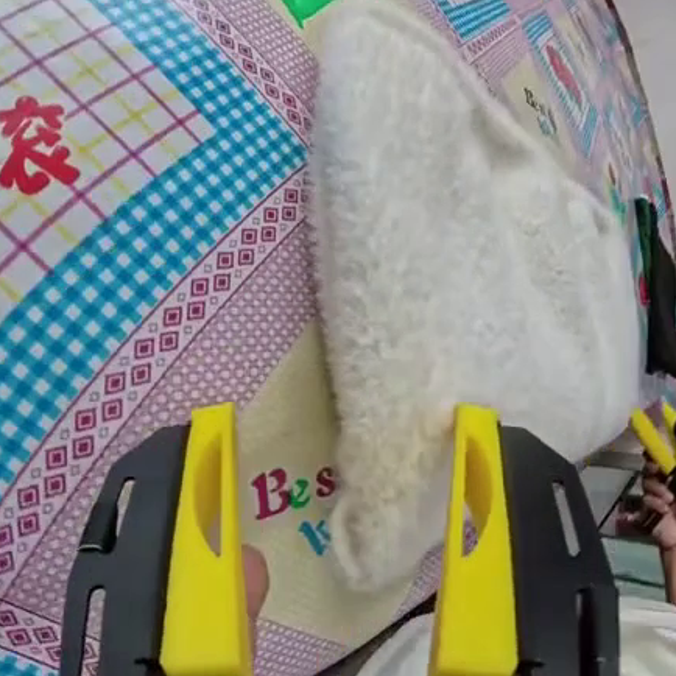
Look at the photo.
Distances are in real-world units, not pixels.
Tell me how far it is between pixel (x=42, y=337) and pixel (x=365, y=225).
About 0.149 m

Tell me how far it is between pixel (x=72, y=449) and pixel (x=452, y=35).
About 0.502 m

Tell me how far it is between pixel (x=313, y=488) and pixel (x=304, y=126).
About 0.209 m

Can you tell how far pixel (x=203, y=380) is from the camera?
About 0.194 m

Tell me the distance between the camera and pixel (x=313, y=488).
About 0.233 m

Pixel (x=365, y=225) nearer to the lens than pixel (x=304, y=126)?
Yes

